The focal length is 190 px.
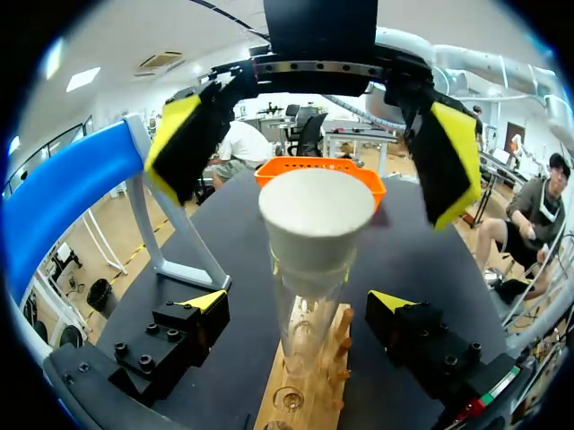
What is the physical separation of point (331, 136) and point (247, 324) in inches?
63.40

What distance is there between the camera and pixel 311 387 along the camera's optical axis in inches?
5.58

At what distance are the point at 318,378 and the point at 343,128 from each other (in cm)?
187.0

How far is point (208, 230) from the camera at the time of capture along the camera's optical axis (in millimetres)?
394

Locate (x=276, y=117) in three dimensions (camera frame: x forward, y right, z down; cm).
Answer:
(353.7, -41.3, -223.1)

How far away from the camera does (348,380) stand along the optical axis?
15.6 centimetres

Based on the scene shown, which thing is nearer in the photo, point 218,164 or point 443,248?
point 443,248

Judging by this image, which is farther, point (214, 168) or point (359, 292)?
point (214, 168)

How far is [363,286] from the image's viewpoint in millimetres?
267

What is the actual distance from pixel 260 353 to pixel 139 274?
295mm

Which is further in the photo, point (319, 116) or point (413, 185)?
point (319, 116)

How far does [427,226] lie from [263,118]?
3.945 meters

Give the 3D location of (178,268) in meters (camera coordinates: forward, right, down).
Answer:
(0.284, -0.207, 0.078)

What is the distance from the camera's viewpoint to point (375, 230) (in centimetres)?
37.4

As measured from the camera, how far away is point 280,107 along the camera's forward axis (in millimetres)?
4304

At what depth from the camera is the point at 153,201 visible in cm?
234.1

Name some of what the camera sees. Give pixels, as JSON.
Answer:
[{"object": "stopper", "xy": [314, 218]}]

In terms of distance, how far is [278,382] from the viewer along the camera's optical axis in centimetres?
15.0
